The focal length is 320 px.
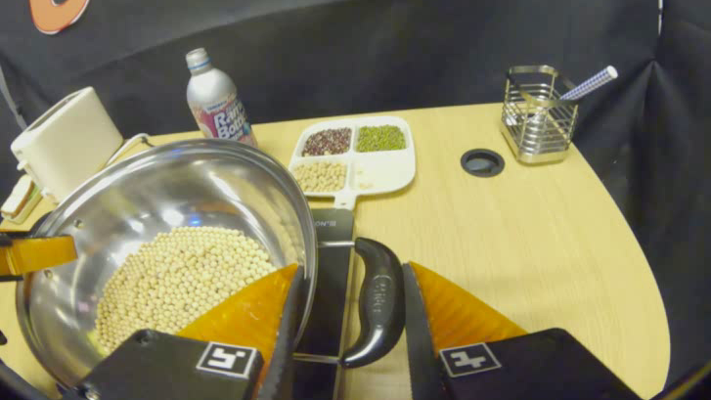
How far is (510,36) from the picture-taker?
46.4 cm

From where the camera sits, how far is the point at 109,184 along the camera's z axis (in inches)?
9.14

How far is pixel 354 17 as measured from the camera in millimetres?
474

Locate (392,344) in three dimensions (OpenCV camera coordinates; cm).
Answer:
(1.5, 6.7, 11.4)

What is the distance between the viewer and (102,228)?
8.91 inches

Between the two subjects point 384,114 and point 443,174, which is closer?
point 443,174

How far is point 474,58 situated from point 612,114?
0.412 m

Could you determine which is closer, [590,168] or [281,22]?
[590,168]

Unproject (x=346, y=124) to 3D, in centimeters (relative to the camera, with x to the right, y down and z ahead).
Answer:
(-1.3, -12.9, 46.6)

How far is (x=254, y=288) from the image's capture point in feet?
0.408

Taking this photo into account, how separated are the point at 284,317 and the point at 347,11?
557mm

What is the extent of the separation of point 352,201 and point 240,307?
0.237m

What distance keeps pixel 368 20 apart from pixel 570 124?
398 millimetres

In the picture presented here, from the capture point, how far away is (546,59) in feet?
1.587

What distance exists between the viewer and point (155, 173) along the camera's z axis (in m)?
0.244

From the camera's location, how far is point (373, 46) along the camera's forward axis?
51.7cm

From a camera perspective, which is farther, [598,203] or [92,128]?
[92,128]

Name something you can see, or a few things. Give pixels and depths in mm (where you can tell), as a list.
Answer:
- pot [167, 247]: 237 mm
- white toaster [66, 141]
- wire holder [537, 102]
